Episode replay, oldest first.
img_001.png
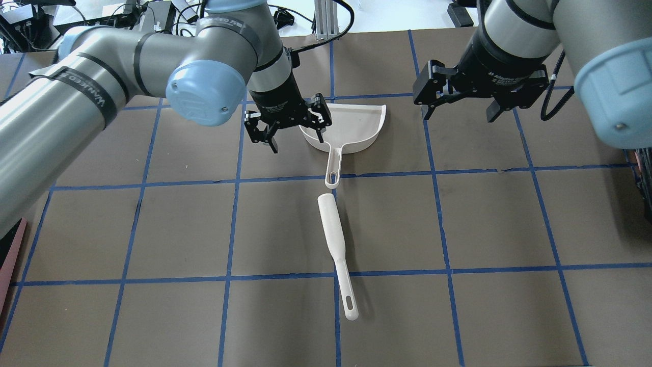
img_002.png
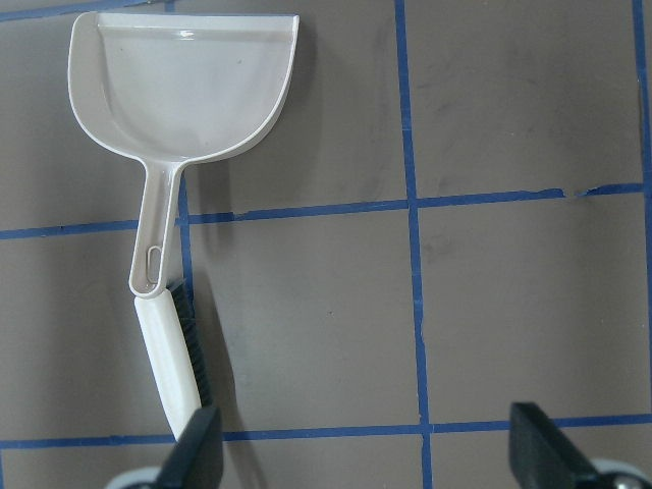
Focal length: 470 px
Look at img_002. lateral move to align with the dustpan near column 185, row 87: Left: 17 centimetres
